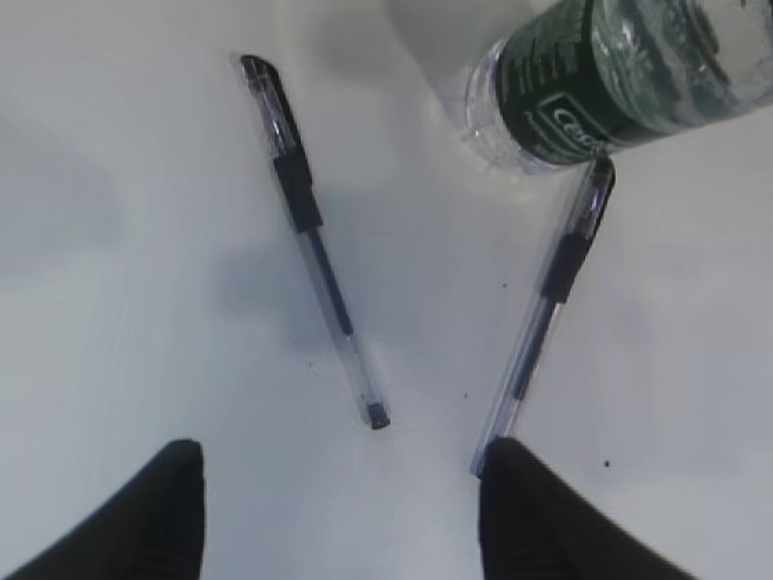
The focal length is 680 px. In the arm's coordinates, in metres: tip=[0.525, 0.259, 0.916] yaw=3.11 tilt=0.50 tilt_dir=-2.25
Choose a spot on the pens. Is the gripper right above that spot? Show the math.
Pens: at (311, 235)
Going straight down, the gripper lands at: (221, 400)
Gap right in the picture: about 0.034 m
Gap up in the picture: about 0.063 m
Picture right, in the arm's axes = (cos(yaw), sin(yaw)) = (cos(3.11), sin(3.11)) = (-1.000, 0.032)
Picture up, in the arm's axes = (-sin(yaw), cos(yaw)) = (-0.032, -1.000)
Move = gap right * picture right + gap up * picture up = 0.034 * (-1.000, 0.032) + 0.063 * (-0.032, -1.000) = (-0.036, -0.062) m
New position = tip + move = (0.525, 0.259) + (-0.036, -0.062) = (0.489, 0.197) m
Length of the move = sqrt((-0.036)^2 + (-0.062)^2) = 0.072 m
Lined up (within 0.02 m)? 0.072 >= 0.02, so no
